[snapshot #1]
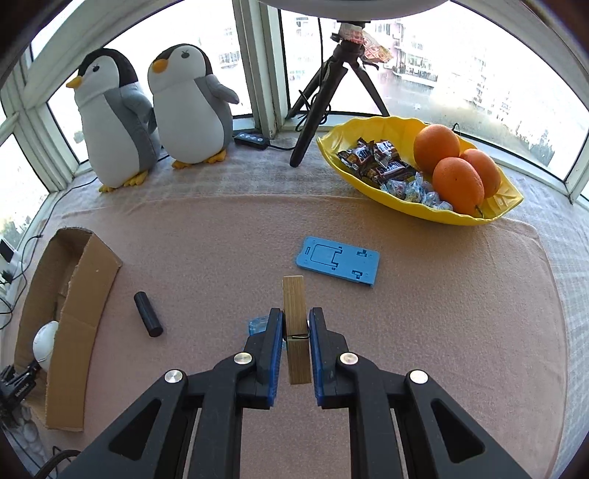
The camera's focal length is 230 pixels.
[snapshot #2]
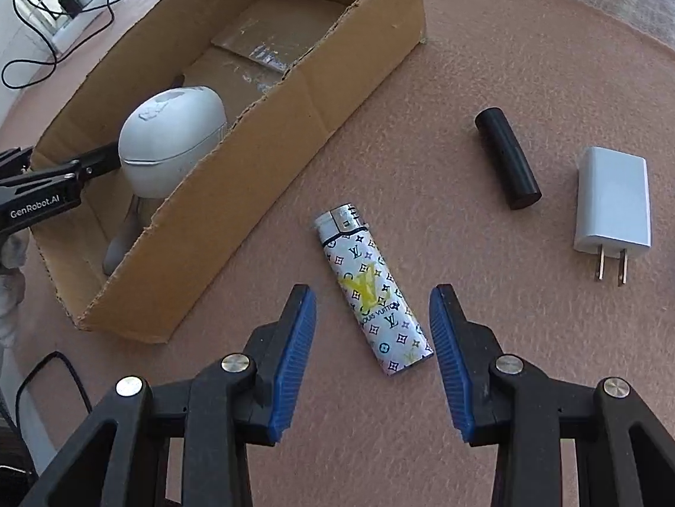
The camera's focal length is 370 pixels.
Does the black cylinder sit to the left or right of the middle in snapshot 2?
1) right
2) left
1)
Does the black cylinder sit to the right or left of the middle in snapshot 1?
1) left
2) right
1)
